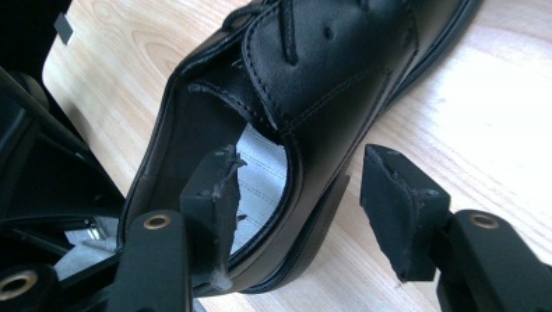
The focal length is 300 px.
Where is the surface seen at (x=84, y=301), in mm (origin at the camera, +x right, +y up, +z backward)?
(-38, -29, -60)

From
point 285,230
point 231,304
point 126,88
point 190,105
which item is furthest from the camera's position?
point 126,88

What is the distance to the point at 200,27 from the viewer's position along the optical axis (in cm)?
26.0

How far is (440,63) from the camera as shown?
16.6 cm

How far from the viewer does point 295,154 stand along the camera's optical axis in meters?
0.102

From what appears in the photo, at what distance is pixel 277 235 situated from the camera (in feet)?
0.414

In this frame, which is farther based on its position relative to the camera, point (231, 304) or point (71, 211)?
point (71, 211)

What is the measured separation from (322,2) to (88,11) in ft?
1.187

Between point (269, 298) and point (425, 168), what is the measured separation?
0.128 meters

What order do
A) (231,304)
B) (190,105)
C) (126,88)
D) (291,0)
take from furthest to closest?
(126,88) > (231,304) > (190,105) > (291,0)

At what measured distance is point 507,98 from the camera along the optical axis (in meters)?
0.149

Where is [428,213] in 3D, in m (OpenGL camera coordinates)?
(0.035, -0.013, -0.070)

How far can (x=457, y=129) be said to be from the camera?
15.9 cm

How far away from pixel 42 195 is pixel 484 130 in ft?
1.381

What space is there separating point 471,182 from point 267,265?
4.35 inches

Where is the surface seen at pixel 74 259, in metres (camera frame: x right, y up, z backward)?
(-0.235, -0.121, -0.354)

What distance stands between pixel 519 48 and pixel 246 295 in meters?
0.215

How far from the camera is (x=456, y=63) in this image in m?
0.162

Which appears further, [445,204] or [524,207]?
[524,207]

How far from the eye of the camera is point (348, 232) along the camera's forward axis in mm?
181

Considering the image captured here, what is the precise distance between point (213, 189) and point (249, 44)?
51 millimetres

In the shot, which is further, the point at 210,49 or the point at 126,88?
the point at 126,88

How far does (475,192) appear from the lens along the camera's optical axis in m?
0.152
